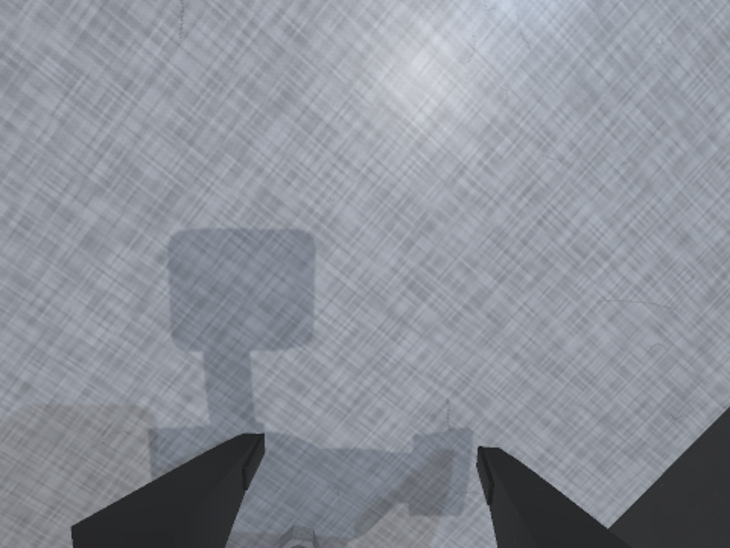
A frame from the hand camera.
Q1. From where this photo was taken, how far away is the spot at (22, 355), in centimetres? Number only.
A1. 15

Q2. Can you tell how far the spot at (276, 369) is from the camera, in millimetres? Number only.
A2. 155

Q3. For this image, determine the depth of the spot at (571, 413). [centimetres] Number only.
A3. 16

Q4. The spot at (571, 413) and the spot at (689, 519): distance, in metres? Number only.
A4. 1.31

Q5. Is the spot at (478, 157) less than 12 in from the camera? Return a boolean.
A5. True

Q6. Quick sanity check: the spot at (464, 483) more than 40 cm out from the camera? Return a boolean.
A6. False

